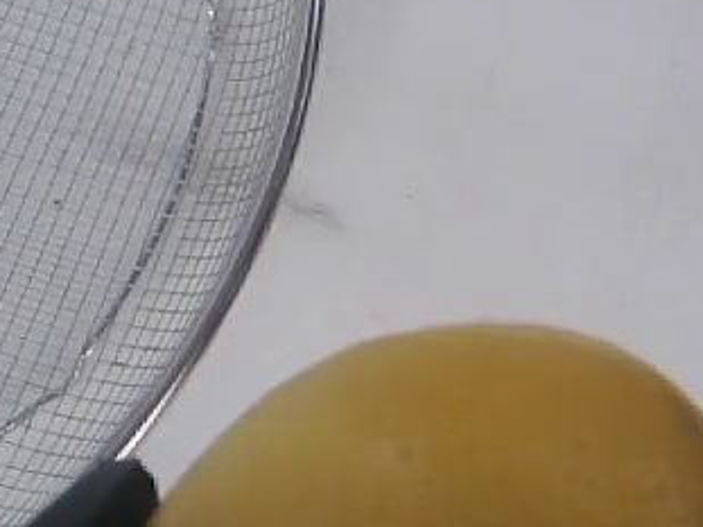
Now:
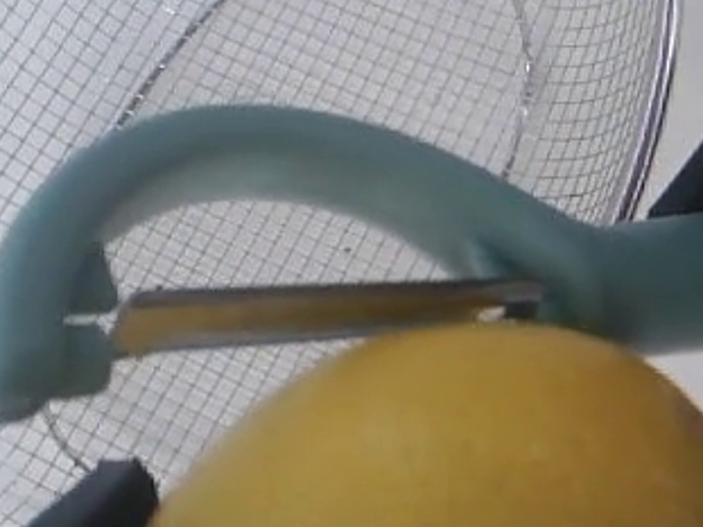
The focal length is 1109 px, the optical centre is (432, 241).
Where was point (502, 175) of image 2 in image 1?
[196, 116]
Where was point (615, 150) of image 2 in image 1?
[285, 85]
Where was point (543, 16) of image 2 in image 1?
out of view
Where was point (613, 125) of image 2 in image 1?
[284, 62]
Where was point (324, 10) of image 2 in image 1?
out of view
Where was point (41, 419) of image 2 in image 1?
out of view
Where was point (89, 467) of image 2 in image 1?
out of view
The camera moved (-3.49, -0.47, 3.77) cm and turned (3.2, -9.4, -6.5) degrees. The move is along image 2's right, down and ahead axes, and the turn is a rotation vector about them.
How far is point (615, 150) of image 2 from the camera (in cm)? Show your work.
Same point in image 1: (285, 85)
Lens distortion: small
Corrected for the turn = (285, 85) rotated by (-3.2, 9.4, 6.5) degrees = (483, 143)
Shift in x = 483 - 615 = -132 px
Pixels from centre = 483 - 432 = 51 px
Depth = (focal length × move right - pixels from centre × move ahead) / shift = (1109 × (-3.49) - 51 × 3.77) / (-132) = (-3870.41 - 192.27) / (-132) = -4062.68 / (-132) = 30.8 cm
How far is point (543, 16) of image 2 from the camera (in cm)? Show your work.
Same point in image 1: out of view, so can't triangulate
Estimated depth ≈ 36.3 cm
